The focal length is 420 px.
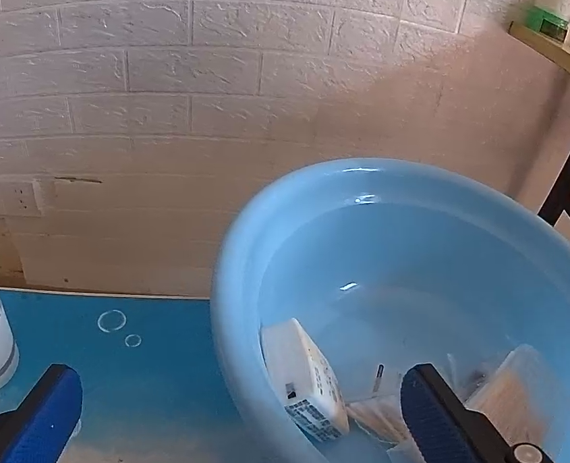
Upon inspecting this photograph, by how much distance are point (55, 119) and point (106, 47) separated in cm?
16.0

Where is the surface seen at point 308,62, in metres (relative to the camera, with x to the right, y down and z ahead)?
(0.039, -0.253, 0.586)

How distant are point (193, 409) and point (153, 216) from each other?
57.7 centimetres

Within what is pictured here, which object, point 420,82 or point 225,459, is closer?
point 225,459

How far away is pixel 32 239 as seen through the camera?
762mm

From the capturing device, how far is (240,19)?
0.533 metres

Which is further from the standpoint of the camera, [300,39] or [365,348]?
[300,39]

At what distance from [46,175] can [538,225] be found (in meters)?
0.746

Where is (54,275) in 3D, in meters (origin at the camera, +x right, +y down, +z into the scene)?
(-0.520, 0.097, 0.835)

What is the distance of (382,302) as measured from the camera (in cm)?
30.5

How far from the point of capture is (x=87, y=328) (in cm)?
25.5

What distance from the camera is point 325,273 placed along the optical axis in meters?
0.280

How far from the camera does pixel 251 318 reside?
178 mm

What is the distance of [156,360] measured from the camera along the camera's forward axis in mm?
246

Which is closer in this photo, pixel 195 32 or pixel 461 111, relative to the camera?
pixel 195 32

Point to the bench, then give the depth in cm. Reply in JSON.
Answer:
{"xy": [140, 402], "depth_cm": 22.1}

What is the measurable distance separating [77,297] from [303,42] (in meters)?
0.472

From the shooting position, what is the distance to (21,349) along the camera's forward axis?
230 millimetres
